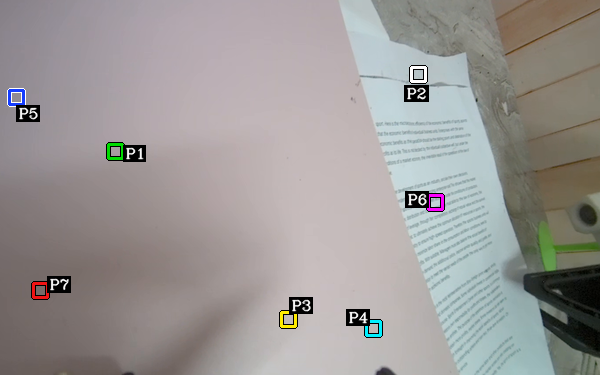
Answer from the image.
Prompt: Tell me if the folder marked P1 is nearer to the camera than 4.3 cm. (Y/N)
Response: N

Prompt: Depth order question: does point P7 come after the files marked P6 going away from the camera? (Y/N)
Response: N

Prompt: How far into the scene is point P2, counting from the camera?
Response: 28.7 cm

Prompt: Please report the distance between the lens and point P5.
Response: 8.2 cm

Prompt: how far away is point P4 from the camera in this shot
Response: 17.2 cm

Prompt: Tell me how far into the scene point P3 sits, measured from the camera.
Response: 13.2 cm

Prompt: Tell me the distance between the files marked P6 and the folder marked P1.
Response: 23.7 cm

